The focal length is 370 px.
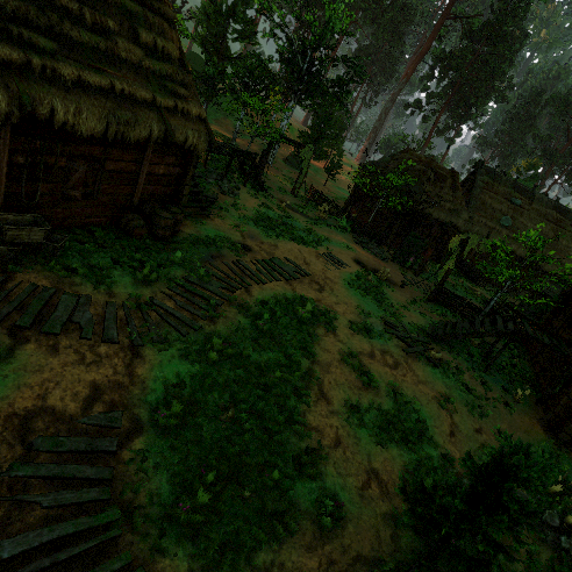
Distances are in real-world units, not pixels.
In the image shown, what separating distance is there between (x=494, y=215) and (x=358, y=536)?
28437 mm

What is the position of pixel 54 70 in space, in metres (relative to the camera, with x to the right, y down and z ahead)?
(-5.20, -4.85, 8.64)

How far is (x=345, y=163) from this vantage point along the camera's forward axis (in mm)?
57381

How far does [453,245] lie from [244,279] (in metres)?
11.6

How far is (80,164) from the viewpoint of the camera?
1013 centimetres

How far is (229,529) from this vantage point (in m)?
6.19

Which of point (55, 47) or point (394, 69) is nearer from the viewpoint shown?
point (55, 47)

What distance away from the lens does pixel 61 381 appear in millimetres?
6728

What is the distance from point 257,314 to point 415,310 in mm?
8983

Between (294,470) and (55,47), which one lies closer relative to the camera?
(294,470)

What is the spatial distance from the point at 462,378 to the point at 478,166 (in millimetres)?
23642

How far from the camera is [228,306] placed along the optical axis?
36.1ft

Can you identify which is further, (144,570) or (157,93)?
(157,93)

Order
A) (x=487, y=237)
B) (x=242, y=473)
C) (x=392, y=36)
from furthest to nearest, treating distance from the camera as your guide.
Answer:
(x=392, y=36) > (x=487, y=237) > (x=242, y=473)

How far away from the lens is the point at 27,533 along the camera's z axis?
16.6ft

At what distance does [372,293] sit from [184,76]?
1090 cm

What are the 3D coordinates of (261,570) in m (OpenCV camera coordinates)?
(-0.39, 4.49, 5.87)

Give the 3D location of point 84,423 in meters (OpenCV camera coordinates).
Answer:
(-3.45, 2.37, 6.52)

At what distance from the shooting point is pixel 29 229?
8.84 m

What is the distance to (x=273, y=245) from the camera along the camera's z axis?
649 inches

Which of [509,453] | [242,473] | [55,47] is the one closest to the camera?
[509,453]

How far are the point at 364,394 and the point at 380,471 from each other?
89.4 inches

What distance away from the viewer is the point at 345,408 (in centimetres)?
963
